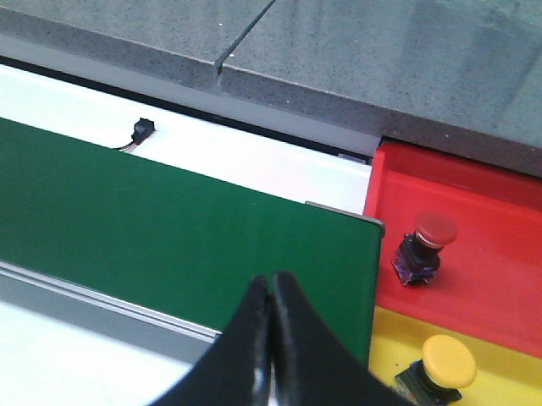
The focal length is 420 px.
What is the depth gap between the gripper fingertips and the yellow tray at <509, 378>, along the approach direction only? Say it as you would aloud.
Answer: Eight inches.
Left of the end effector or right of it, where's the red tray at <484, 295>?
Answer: Right.
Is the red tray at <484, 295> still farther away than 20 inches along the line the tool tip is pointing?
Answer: No.
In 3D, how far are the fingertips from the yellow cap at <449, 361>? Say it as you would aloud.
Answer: Nine inches.
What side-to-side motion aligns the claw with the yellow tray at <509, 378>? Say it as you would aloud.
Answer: Right: eight inches.
